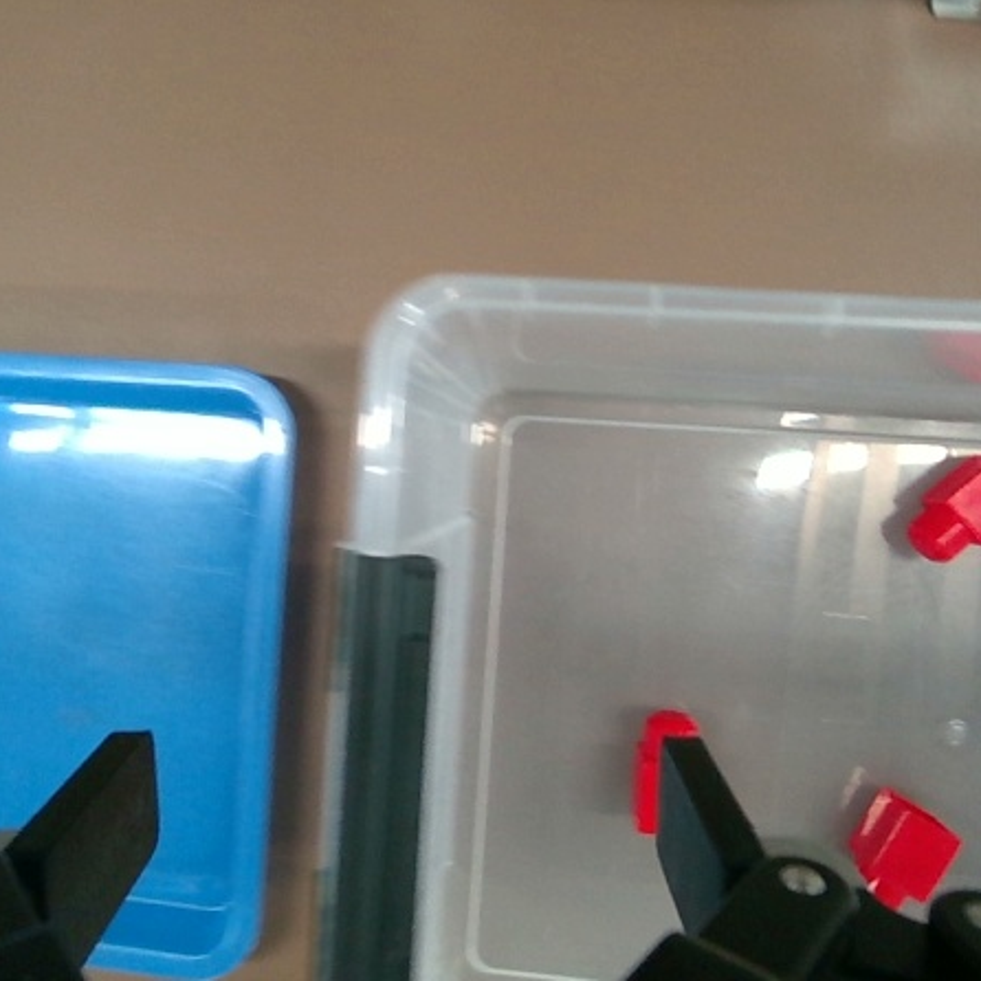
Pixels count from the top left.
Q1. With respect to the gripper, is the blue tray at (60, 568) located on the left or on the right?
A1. left

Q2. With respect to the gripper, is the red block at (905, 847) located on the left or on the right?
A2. right

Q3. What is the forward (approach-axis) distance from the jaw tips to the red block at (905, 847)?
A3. 23.9 centimetres

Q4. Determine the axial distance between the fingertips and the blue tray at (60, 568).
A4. 33.0 centimetres

